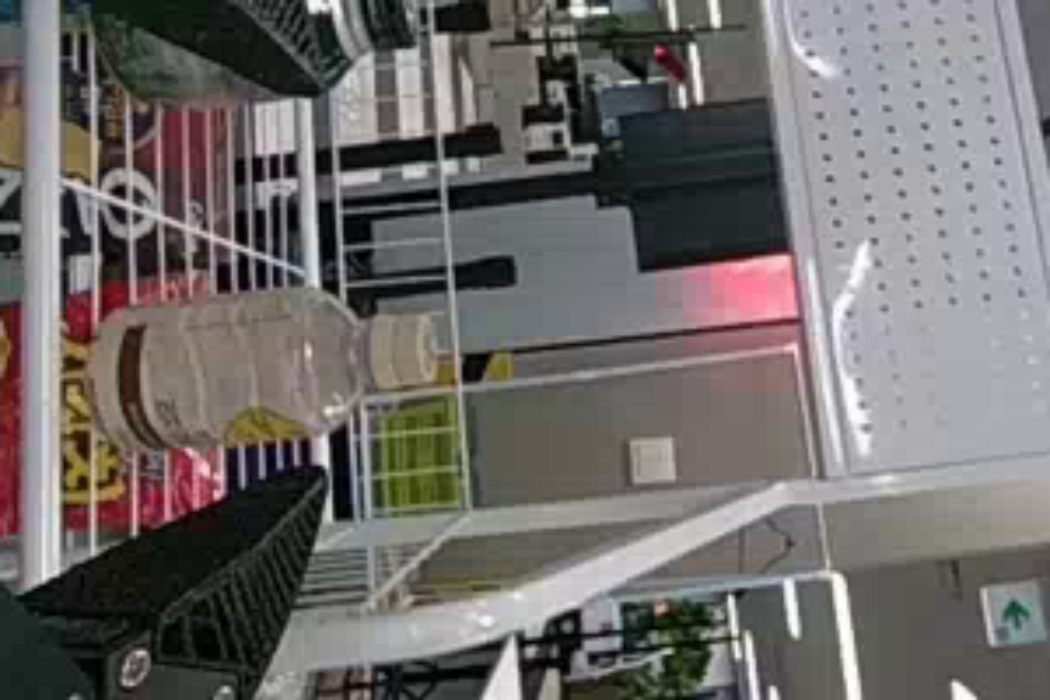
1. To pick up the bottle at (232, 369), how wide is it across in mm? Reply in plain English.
A gripper closing on the bottle at (232, 369) needs an opening of about 58 millimeters.
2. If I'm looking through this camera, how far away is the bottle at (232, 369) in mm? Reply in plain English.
The bottle at (232, 369) appears at a camera distance of 292 millimeters.
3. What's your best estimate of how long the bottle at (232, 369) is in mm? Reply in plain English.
The real-world length of the bottle at (232, 369) comes to approximately 132 millimeters.
